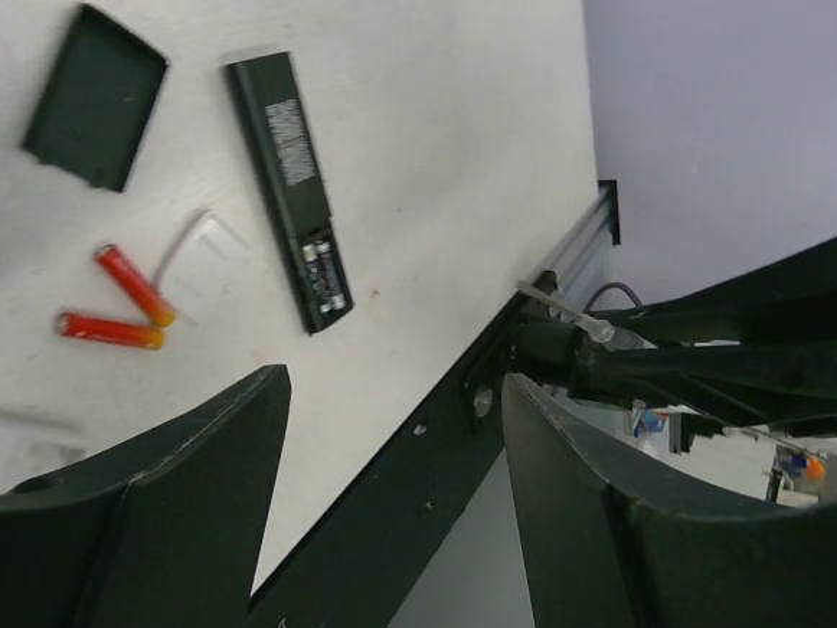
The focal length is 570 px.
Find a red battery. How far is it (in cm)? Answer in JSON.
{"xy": [108, 257], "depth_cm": 23.3}
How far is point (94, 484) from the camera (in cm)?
7.4
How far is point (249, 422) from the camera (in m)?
0.117
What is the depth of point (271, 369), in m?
0.143
